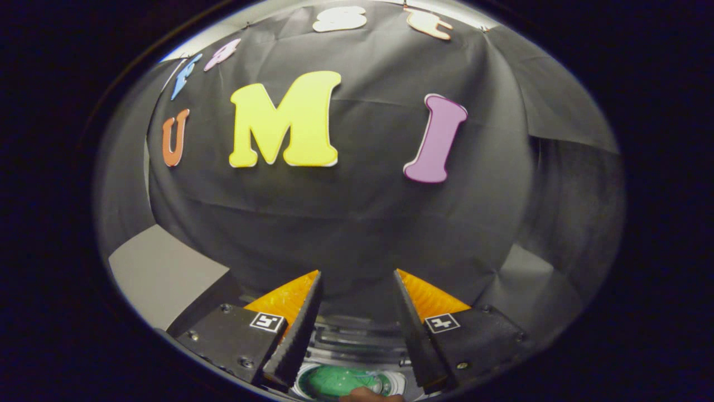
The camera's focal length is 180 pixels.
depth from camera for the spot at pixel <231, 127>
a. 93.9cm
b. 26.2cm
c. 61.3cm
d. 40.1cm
d
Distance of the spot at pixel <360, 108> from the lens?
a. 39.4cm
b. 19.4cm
a
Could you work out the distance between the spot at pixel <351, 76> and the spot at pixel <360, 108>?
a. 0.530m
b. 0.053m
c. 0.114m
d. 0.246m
c
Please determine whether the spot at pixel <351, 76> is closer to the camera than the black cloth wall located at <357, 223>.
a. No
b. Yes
b
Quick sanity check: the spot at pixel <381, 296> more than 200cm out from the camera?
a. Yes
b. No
b
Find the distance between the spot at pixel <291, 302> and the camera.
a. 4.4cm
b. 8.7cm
b
